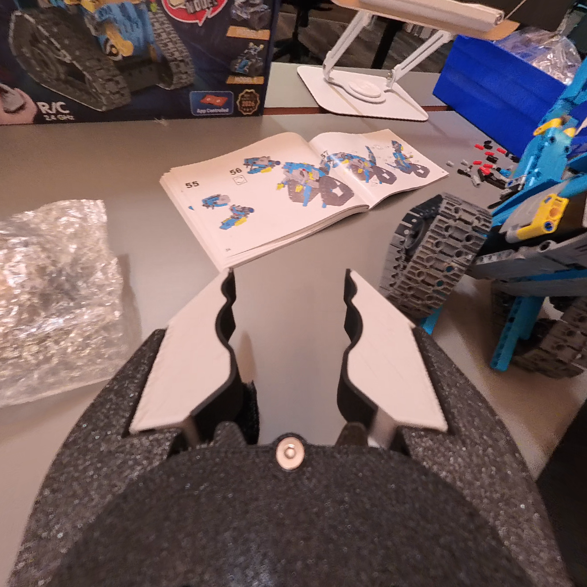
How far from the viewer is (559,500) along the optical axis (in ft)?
0.513

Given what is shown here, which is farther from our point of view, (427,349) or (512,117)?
(512,117)

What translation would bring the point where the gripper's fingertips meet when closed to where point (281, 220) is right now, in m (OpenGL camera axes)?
(-0.011, 0.056, -0.086)

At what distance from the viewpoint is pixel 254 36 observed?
264 millimetres

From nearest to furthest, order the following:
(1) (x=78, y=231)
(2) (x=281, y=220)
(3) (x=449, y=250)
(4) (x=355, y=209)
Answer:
(1) (x=78, y=231), (3) (x=449, y=250), (2) (x=281, y=220), (4) (x=355, y=209)

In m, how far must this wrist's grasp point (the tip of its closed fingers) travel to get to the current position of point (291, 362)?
0.069

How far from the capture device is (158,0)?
0.213 m

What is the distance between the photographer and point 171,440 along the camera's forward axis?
0.057 meters

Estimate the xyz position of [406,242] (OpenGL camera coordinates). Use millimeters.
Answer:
(115, 52, -251)

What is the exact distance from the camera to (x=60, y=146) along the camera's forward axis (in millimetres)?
240

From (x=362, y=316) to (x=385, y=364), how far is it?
0.079 ft

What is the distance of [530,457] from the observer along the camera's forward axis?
17.7 cm

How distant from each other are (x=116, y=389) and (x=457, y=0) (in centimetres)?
53.4

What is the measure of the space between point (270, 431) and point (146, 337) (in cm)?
10.3

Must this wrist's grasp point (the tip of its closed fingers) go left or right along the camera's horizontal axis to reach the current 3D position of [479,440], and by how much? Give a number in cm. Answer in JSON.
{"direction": "right", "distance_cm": 4.3}

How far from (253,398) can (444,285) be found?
6.25 inches

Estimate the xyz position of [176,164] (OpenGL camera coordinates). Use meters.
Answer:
(-0.124, 0.137, -0.261)

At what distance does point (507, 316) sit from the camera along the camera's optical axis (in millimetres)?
231

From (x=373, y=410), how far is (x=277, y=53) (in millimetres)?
2671

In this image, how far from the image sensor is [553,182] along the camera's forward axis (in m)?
0.156

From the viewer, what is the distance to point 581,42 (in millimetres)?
3885

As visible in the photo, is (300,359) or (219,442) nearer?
(219,442)

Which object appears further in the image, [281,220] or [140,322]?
[281,220]

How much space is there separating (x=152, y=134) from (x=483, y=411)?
36.4 centimetres

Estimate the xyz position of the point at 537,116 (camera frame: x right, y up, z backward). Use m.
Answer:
(0.404, 0.292, -0.407)

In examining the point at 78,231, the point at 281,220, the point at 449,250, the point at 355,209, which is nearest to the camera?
the point at 78,231

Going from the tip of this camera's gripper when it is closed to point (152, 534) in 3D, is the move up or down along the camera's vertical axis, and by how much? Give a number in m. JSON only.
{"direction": "down", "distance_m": 0.055}
